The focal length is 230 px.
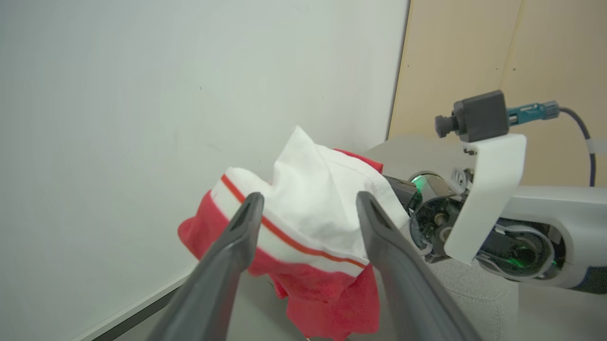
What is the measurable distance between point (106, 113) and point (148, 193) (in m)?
0.202

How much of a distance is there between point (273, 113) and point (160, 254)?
55.8 centimetres

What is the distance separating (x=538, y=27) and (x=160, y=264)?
1.865m

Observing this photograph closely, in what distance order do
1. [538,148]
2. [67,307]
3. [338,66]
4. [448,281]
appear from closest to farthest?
[448,281] < [67,307] < [338,66] < [538,148]

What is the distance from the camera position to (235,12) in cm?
61.1

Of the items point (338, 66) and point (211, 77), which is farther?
point (338, 66)

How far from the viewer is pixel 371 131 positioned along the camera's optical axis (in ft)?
4.807

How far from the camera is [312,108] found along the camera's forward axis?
0.962 metres

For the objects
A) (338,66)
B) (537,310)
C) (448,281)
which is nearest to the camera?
(448,281)

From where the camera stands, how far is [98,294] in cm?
52.9

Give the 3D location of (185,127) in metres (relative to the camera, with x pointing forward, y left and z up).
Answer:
(0.594, 0.307, 0.140)

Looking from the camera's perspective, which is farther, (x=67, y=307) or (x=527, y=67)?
(x=527, y=67)

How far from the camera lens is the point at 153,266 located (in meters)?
0.623

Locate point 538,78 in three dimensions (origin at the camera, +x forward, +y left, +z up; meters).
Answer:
(1.102, -1.180, 0.520)

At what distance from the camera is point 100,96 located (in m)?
0.447

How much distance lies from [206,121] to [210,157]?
0.341 ft

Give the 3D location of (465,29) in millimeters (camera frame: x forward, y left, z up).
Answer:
(1211, -878, 829)

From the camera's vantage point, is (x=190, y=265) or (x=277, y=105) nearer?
(x=190, y=265)

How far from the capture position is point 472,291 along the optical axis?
38.1 cm

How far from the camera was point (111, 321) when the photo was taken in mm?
566

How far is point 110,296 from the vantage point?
0.552 metres

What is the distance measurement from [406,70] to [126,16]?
148.6 cm

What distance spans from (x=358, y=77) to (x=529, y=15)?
874mm
